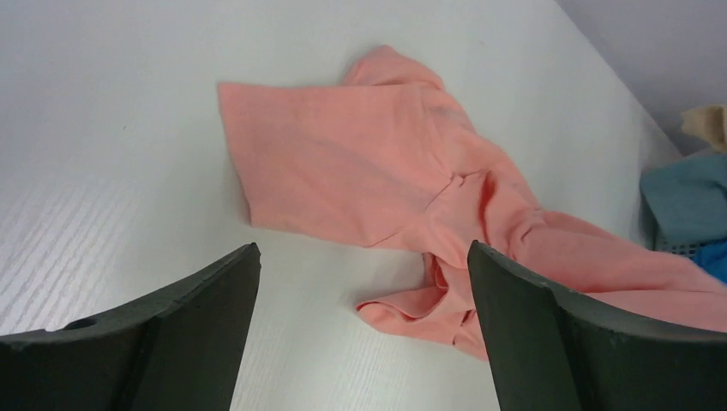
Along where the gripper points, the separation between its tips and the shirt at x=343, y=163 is 16 centimeters.
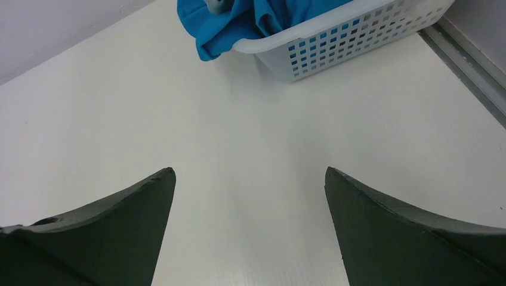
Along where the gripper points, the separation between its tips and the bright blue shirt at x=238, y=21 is 14 centimeters.
